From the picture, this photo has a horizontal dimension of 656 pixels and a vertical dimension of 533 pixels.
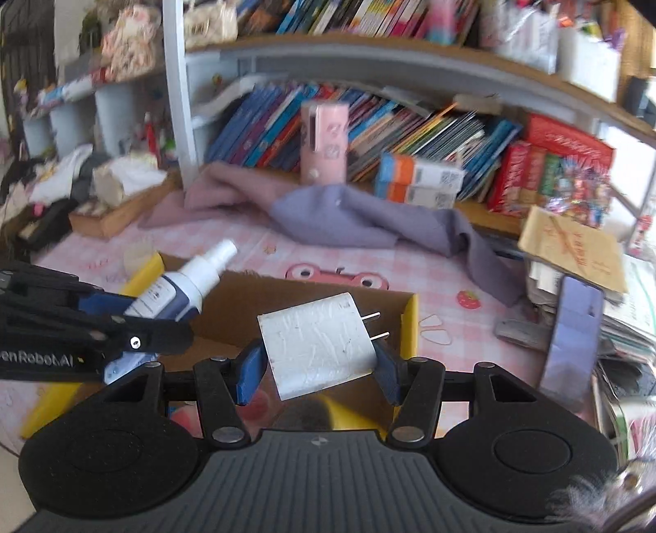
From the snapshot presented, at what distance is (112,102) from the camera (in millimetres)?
687

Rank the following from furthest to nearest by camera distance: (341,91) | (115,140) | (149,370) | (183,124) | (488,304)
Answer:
(115,140) → (183,124) → (341,91) → (488,304) → (149,370)

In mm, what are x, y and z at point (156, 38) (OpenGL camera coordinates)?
(-357, 518, -453)

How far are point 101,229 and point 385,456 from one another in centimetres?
63.0

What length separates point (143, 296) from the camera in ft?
0.506

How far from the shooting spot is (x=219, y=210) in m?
0.557

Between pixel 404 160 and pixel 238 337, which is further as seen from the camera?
pixel 404 160

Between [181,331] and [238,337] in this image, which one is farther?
[238,337]

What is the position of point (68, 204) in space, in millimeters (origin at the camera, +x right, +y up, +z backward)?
(-660, 182, -595)

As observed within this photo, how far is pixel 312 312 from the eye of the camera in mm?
142

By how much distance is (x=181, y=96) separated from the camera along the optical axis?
503mm

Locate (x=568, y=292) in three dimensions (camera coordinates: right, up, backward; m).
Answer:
(0.310, -0.024, -0.284)

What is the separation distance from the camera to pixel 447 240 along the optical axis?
45.4 centimetres

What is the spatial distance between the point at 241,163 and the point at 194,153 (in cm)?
11.2

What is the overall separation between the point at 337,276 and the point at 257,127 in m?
0.389

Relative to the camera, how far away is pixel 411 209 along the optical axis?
0.472 meters

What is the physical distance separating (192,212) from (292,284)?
382 mm

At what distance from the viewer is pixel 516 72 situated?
0.311m

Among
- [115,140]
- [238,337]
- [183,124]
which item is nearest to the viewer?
[238,337]

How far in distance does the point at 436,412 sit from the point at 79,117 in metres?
1.464

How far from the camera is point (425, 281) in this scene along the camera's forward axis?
42.6cm

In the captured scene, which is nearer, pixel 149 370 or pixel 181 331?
pixel 149 370

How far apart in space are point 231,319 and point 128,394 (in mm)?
234
